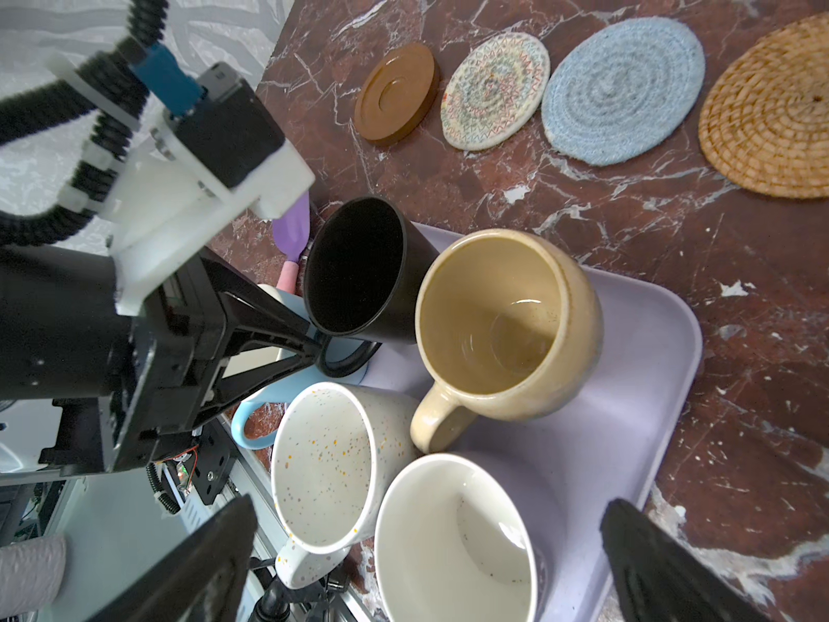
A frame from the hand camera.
depth of the beige cup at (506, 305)
Use millimeters. A rough figure will do. Number only. Answer: 252
Which way and how far, horizontally and vertically, to line the fingers up with the brown wooden coaster at (396, 98)? Use millimeters. A rough figure will do. Number only. Use signs: + is right and up. Answer: [-24, +112]
Before approaching the grey-blue coaster at (624, 87), how far must I move horizontally and vertically to be lined up? Use millimeters. A rough figure will do. Number only. Positive means right and up. Answer: [+151, +110]
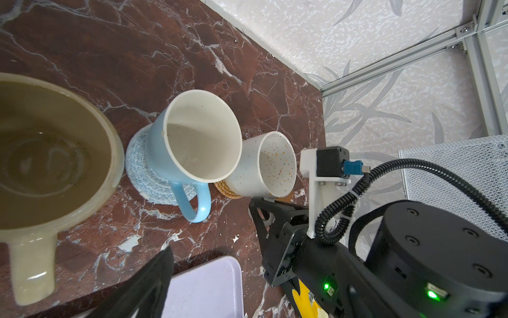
depth of the beige mug at (62, 149)
Use millimeters. A rough figure will do. Number only. Answer: 173
Which way and how far, horizontally and vertically, to line the fingers up with the beige mug at (62, 149)? Use millimeters. A rough figure will do. Number only. Positive means right and up. Answer: [-183, +17]
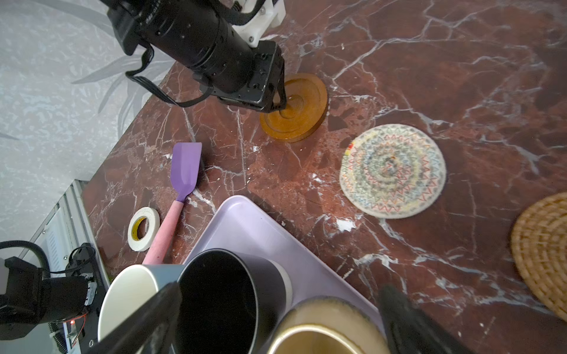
depth of the tray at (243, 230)
Use millimeters. A rough figure will do. Number only. Answer: 284
